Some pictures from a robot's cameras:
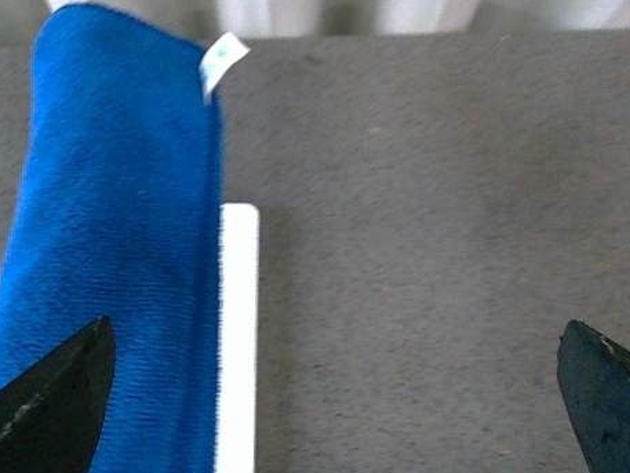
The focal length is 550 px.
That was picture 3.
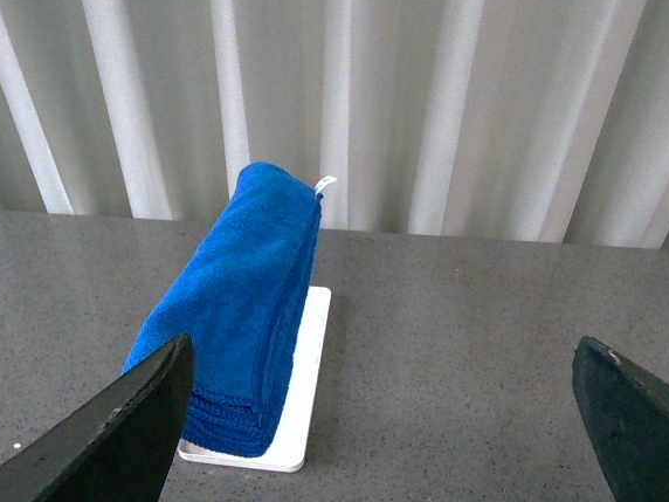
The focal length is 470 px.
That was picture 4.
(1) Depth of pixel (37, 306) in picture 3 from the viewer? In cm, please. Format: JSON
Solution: {"estimate_cm": 20.7}
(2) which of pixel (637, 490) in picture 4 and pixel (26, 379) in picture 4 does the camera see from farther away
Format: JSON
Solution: {"estimate": "pixel (26, 379) in picture 4"}
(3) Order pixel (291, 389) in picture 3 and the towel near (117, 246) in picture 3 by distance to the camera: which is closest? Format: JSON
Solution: {"estimate": "towel near (117, 246) in picture 3"}
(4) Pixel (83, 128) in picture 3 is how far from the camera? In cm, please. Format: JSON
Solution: {"estimate_cm": 24.9}
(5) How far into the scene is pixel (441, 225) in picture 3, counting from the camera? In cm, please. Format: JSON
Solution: {"estimate_cm": 41.5}
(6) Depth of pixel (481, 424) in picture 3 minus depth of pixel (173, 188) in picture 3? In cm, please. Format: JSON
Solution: {"estimate_cm": 9.8}
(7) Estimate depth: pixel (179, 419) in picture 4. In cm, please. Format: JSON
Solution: {"estimate_cm": 9.3}
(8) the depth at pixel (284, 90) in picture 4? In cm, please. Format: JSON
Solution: {"estimate_cm": 64.1}
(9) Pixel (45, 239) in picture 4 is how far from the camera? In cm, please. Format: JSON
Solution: {"estimate_cm": 68.1}
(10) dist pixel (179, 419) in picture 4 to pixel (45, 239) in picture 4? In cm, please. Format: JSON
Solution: {"estimate_cm": 70.8}
